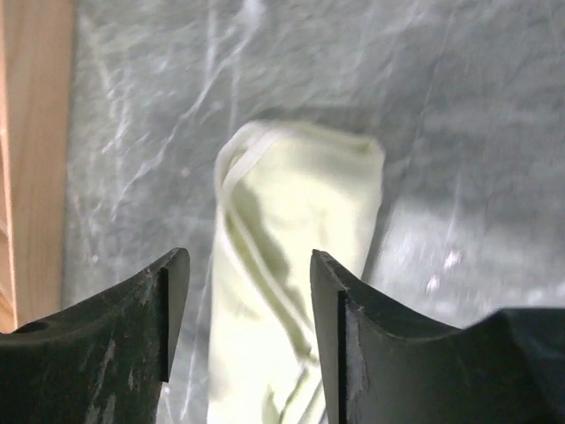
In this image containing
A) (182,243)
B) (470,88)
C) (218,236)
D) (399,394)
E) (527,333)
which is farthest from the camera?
(182,243)

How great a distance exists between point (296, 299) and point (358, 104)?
109 mm

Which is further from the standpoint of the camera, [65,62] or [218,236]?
[65,62]

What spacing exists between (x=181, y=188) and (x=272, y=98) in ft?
0.321

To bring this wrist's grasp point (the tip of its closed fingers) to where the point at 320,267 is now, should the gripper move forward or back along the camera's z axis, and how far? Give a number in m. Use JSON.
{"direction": "back", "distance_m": 0.026}

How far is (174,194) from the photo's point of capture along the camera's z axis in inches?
10.29

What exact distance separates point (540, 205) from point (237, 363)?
0.185 metres

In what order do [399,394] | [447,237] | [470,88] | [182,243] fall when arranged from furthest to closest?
[182,243] → [447,237] → [470,88] → [399,394]

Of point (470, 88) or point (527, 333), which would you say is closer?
point (527, 333)

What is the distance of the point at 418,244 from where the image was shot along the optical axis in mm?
173

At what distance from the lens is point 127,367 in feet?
0.278

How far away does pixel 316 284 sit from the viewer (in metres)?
0.128

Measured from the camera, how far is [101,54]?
0.262 m

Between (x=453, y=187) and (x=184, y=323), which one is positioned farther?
(x=184, y=323)

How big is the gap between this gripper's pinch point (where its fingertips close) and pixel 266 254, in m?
0.066

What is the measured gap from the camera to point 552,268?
0.146 meters

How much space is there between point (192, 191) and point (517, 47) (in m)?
0.187

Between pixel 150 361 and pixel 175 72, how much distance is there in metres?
0.178

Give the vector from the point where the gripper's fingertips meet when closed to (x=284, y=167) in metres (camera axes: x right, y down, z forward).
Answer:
(0.014, -0.041, 0.048)

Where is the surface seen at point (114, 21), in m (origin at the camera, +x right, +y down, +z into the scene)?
(-0.111, -0.125, 0.245)

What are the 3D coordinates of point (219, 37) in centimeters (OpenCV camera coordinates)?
(-3.4, -9.2, 20.1)

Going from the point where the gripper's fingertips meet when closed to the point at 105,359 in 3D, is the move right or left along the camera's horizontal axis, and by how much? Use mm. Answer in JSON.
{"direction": "left", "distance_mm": 22}

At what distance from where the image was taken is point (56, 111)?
0.298m

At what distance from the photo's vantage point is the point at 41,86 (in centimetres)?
27.6

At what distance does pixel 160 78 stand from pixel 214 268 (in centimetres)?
12.5

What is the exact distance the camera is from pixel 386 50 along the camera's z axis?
15.6 centimetres

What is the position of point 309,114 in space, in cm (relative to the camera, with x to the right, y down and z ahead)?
(1.3, -4.7, 18.4)
